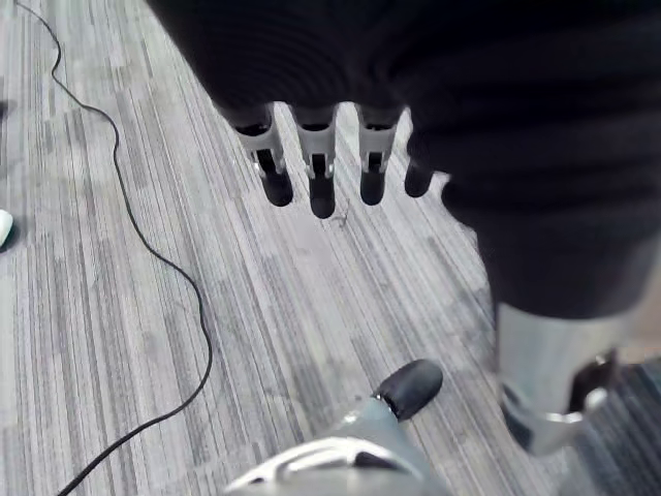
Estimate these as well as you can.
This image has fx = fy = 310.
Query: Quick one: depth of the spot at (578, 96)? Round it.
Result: Depth: 6 cm.
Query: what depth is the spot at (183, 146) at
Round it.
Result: The camera is 84 cm from the spot at (183, 146).
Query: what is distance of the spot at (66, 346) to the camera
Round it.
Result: It's about 65 cm away.
